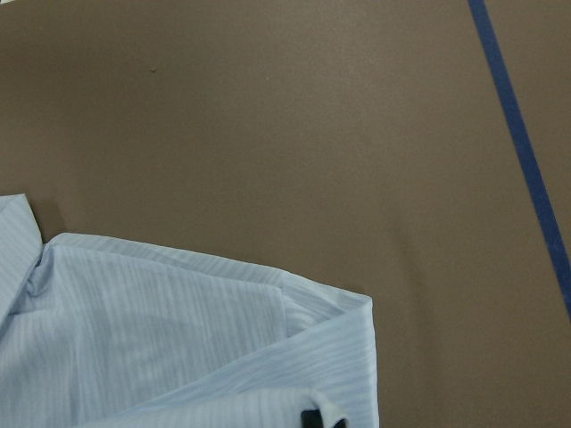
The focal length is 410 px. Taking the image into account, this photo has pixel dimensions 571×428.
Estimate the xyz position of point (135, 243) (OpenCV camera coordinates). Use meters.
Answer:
(-0.095, 0.020, 0.259)

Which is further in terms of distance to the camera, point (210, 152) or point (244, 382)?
point (210, 152)

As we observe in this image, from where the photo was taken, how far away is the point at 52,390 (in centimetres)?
24.9

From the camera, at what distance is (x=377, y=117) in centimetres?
26.2

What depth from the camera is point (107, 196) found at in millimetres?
265

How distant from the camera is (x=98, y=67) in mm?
277

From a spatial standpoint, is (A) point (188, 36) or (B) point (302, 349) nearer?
(B) point (302, 349)

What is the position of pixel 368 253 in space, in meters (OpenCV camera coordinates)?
(0.050, 0.025, 0.251)

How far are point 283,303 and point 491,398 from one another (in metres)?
0.131

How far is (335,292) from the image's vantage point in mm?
249

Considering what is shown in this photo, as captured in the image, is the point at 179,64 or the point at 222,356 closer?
the point at 222,356

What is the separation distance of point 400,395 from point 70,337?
200 millimetres

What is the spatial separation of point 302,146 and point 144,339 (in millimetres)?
154

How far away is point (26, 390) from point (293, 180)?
20.8 cm

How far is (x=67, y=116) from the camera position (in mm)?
273

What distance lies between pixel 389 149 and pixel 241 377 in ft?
0.543

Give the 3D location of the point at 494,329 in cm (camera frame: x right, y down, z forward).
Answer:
(12.2, 6.9, 24.2)

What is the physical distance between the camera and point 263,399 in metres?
0.185

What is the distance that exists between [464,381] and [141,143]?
246 mm

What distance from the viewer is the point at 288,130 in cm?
26.4

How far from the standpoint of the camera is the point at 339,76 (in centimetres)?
26.7
